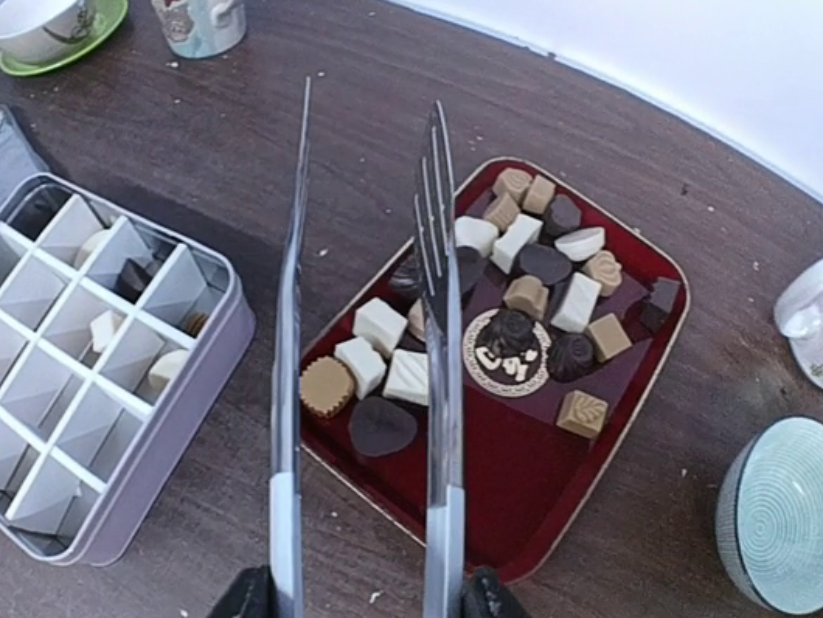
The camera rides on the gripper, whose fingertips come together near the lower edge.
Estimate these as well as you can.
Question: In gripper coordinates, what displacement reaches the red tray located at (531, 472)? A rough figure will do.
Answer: Right: 9 cm, then down: 10 cm, then forward: 15 cm.

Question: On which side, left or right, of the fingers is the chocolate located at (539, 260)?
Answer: Right.

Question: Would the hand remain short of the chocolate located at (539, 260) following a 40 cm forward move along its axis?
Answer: No.

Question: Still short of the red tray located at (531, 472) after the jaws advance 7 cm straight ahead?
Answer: Yes.

